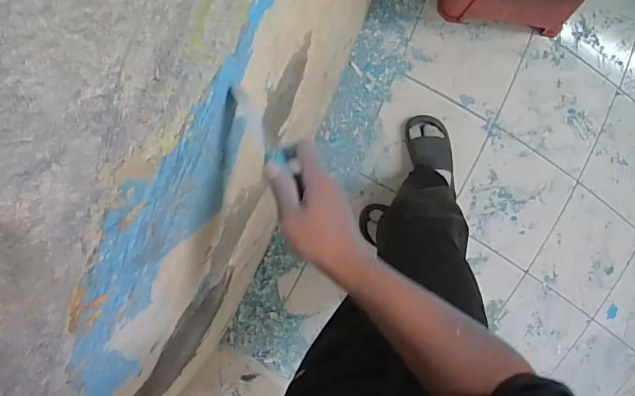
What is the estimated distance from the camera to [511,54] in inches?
47.21

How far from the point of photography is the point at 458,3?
1.08m

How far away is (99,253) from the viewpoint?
1.143 ft

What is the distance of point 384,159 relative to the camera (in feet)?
4.33

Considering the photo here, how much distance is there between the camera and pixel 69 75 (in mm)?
217

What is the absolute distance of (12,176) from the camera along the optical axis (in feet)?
0.67

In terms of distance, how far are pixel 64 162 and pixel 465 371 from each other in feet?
1.18

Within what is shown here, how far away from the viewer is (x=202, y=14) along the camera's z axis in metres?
0.33

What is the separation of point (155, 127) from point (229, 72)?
125 mm

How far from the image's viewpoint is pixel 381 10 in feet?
4.01

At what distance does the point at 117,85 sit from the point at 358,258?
264mm

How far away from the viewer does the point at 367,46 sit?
125.3 cm

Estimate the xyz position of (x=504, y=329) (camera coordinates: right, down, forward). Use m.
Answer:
(0.609, 0.379, 1.352)

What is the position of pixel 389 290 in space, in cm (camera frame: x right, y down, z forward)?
(6.8, 8.1, 41.9)

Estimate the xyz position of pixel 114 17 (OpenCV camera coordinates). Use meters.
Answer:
(-0.106, -0.104, 0.231)

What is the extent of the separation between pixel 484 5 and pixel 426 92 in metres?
0.34
